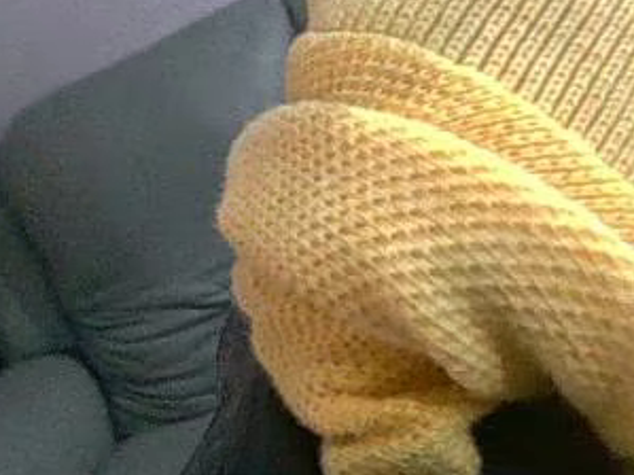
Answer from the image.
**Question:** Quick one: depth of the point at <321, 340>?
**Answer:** 6.2 centimetres

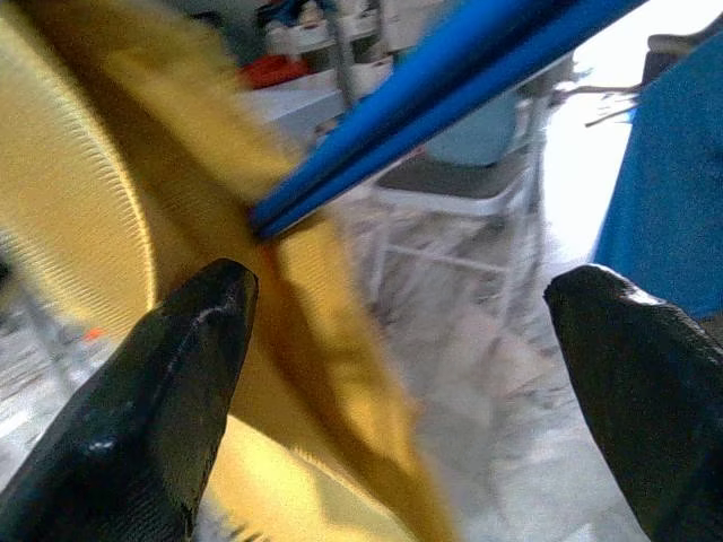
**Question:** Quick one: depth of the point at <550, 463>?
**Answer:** 89.3 centimetres

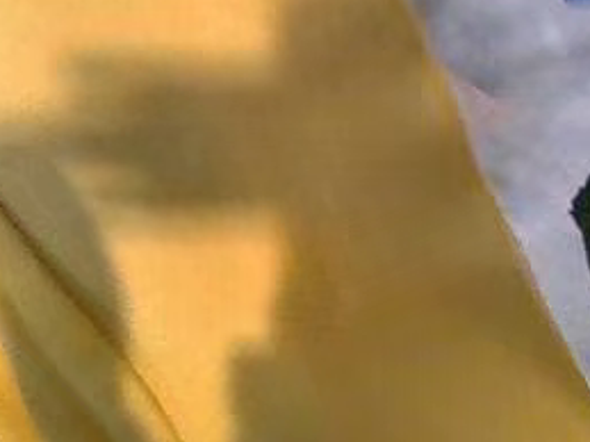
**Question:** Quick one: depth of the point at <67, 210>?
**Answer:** 11.4 centimetres

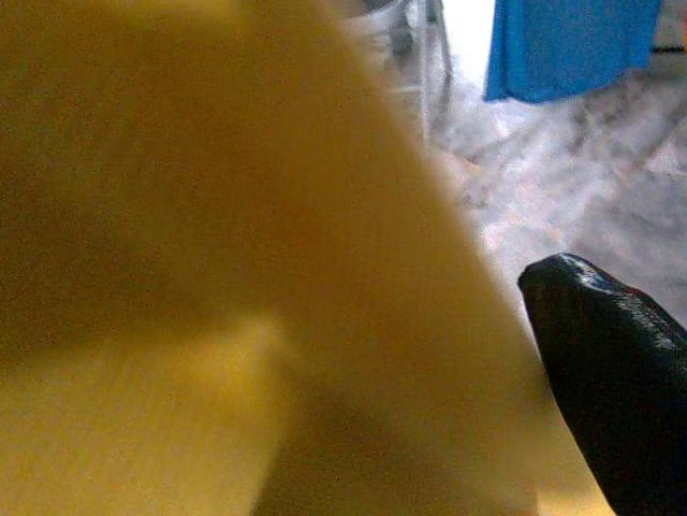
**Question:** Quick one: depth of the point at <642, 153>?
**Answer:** 93.0 centimetres

